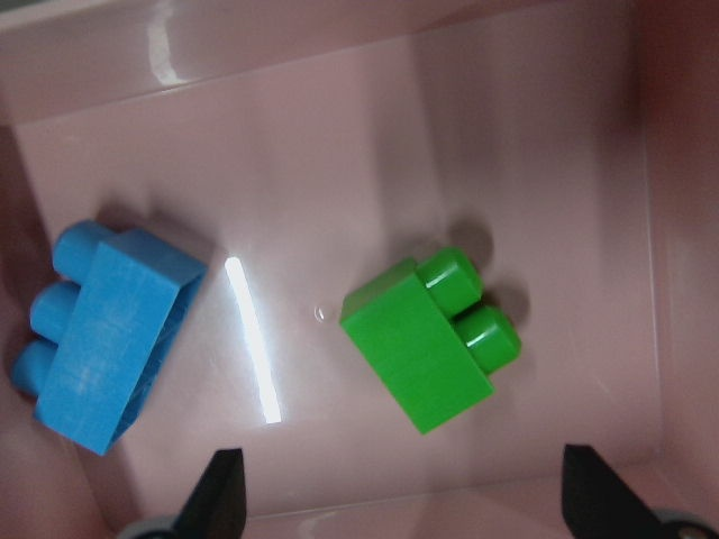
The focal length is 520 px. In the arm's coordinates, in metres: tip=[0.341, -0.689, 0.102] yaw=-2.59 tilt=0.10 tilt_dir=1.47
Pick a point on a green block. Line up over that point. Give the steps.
Green block: at (418, 322)
Where the gripper would land: (398, 376)
Offset right in the image ≈ 0.008 m
Offset up in the image ≈ 0.023 m
Image right, in the arm's axes = (cos(yaw), sin(yaw)) = (cos(-2.59), sin(-2.59)) = (-0.852, -0.524)
Image up, in the arm's axes = (-sin(yaw), cos(yaw)) = (0.524, -0.852)
Move = offset right × image right + offset up × image up = 0.008 × (-0.852, -0.524) + 0.023 × (0.524, -0.852) = (0.005, -0.024) m
New position = tip + move = (0.341, -0.689) + (0.005, -0.024) = (0.346, -0.713) m
Length of the move = √(0.005² + (-0.024)²) = 0.025 m
Lined up before moving (within 0.02 m)? 0.025 ≥ 0.02, so no
